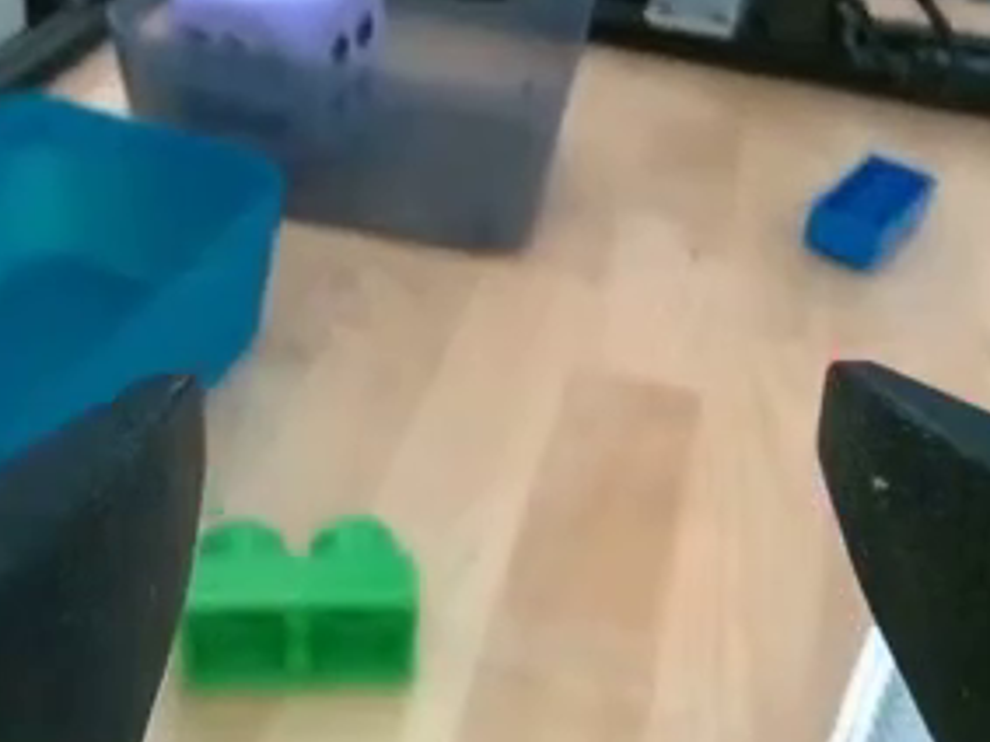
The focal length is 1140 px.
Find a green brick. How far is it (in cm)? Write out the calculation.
Position in the image: (299, 607)
Endpoints: (297, 551), (297, 691)
Apparent span = 691 − 551 = 140 px
Physical span ≈ 3.8 cm
Depth = focal length × physical span / apparent span = 1140 × 3.8 / 140 = 30.9 cm
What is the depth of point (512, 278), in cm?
46.7
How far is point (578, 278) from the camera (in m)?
0.469
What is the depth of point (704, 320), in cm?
44.8
